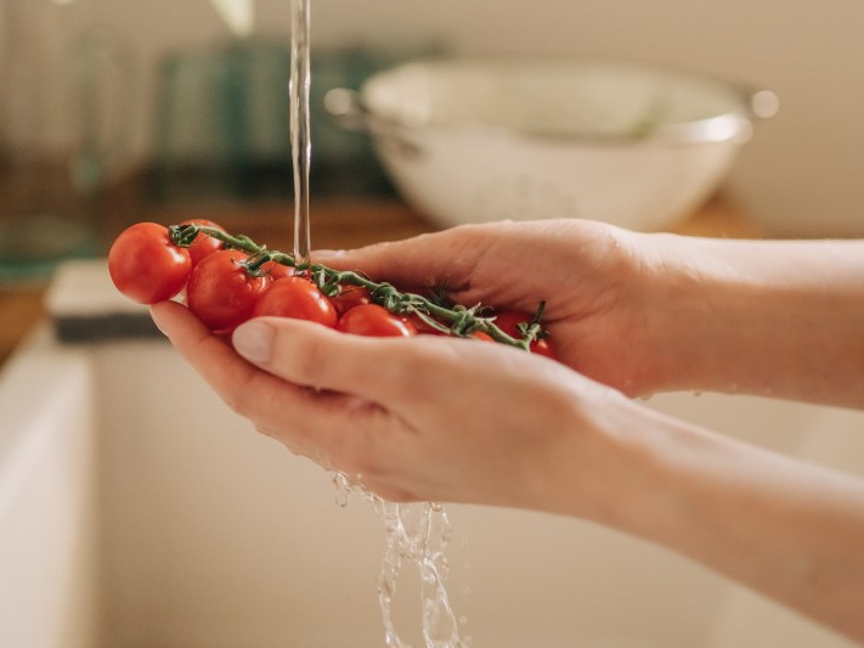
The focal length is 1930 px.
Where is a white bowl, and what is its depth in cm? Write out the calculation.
Location: (554, 140)
Endpoints: (327, 105), (743, 144)
Size in the image = √((743 − 327)² + (144 − 105)²) = 418 px
True size ≈ 26.8 cm
Depth = focal length × true size ÷ size in the image = 1930 × 26.8 ÷ 418 = 123.7 cm
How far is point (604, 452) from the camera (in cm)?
78.8
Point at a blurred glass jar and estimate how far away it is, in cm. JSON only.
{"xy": [32, 114], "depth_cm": 128.2}
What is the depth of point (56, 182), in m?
1.296
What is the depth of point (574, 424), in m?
0.793
